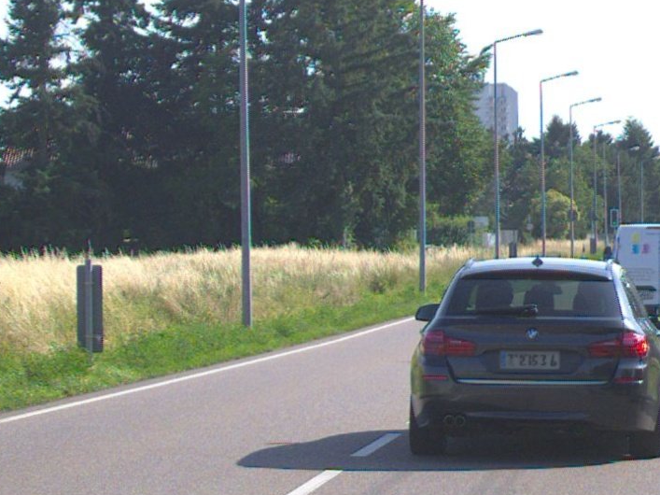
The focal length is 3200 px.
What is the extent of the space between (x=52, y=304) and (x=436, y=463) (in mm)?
19378

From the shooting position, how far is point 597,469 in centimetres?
2256

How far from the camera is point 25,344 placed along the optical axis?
36.7m

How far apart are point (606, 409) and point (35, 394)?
1071cm

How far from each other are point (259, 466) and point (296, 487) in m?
1.93

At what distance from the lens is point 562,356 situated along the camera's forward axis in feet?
71.6

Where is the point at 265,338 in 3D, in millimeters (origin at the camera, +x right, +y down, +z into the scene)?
(-945, 1326, 47245)

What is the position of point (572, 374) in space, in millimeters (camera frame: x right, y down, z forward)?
(1667, 861, 21919)

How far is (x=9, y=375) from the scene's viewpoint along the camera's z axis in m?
34.0

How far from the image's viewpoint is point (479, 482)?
69.3 ft

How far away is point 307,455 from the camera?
24.1 metres

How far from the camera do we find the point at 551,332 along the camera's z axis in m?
21.9

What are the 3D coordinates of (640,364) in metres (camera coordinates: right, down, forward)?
(2.13, 0.80, 21.84)

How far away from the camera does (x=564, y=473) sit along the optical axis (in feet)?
72.5

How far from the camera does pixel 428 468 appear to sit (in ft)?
74.3
